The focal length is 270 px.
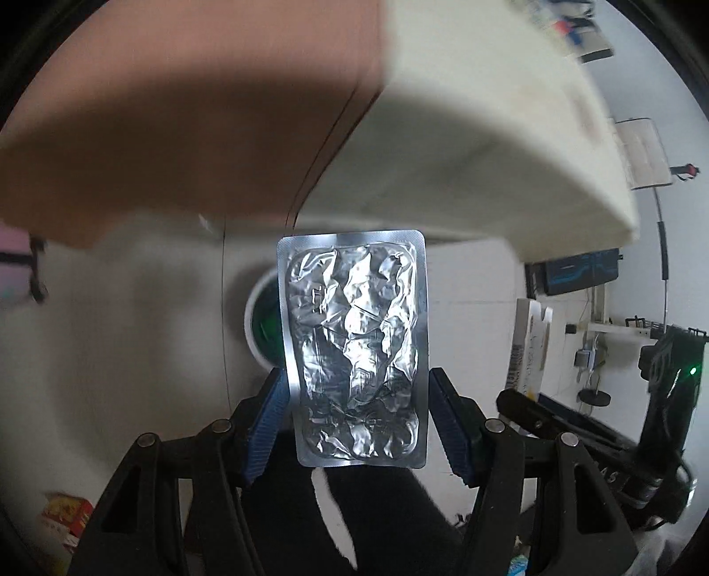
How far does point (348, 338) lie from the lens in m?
0.128

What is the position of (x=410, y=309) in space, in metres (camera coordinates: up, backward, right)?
(-0.003, -0.129, 0.023)

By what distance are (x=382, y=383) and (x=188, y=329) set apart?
0.765 metres

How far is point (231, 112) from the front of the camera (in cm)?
12.3

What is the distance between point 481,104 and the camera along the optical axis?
0.132m

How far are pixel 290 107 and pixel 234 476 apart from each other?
17.9cm

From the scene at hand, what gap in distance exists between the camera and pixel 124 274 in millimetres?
607

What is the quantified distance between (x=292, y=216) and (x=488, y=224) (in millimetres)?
290

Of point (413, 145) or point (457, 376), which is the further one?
point (457, 376)

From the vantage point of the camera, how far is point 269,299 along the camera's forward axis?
61.7cm

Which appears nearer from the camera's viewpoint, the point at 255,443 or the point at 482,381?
the point at 255,443

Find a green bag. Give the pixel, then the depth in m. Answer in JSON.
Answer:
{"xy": [262, 328], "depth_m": 0.612}

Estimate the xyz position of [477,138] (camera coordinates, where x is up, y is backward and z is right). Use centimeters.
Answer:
(12.0, -16.3, 8.6)

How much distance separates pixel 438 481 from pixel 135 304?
1394 mm

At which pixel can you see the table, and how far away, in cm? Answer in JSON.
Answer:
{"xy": [443, 155], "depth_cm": 19.1}

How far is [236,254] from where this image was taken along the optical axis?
29.08 inches

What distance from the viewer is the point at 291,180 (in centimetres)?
23.6

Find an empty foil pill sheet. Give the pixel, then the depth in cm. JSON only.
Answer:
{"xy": [354, 349], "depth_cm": 12.8}

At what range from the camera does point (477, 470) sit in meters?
0.063

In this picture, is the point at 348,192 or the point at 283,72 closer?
the point at 283,72
